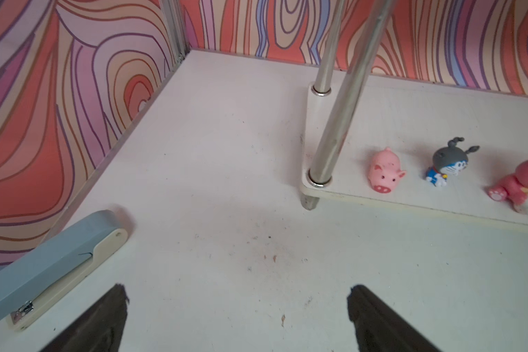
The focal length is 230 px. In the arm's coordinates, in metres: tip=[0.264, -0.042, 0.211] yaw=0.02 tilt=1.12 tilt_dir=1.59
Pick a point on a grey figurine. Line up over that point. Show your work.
Grey figurine: at (449, 159)
Where the gripper would land: (237, 335)
Error right in the picture ~ 0.226 m
Error up in the picture ~ 0.138 m
Picture right, in the arm's axes = (cos(yaw), sin(yaw)) = (cos(0.02), sin(0.02)) = (1.000, 0.020)
Picture up, in the arm's axes = (-sin(yaw), cos(yaw)) = (-0.020, 1.000)
Move = error right * picture right + error up * picture up = 0.226 * (1.000, 0.020) + 0.138 * (-0.020, 1.000) = (0.223, 0.143) m
New position = tip + move = (0.264, -0.042) + (0.223, 0.143) = (0.487, 0.101) m
Length of the move = sqrt(0.223**2 + 0.143**2) = 0.265 m
Lined up already (within 0.02 m)? 0.265 >= 0.02, so no
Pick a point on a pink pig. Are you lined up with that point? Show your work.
Pink pig: at (384, 175)
Where the gripper would land: (237, 335)
Error right in the picture ~ 0.165 m
Error up in the picture ~ 0.133 m
Picture right, in the arm's axes = (cos(yaw), sin(yaw)) = (cos(0.02), sin(0.02)) = (1.000, 0.020)
Picture up, in the arm's axes = (-sin(yaw), cos(yaw)) = (-0.020, 1.000)
Move = error right * picture right + error up * picture up = 0.165 * (1.000, 0.020) + 0.133 * (-0.020, 1.000) = (0.162, 0.136) m
New position = tip + move = (0.264, -0.042) + (0.162, 0.136) = (0.426, 0.094) m
Length of the move = sqrt(0.162**2 + 0.136**2) = 0.212 m
Lined up (within 0.02 m)? 0.212 >= 0.02, so no
